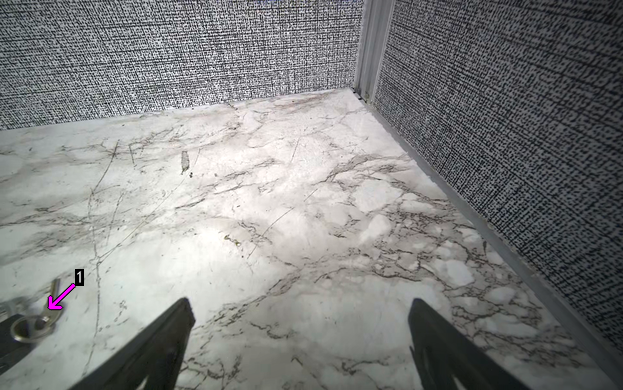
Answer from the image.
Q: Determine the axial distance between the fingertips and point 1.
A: 5.0 centimetres
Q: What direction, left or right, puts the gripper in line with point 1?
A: left
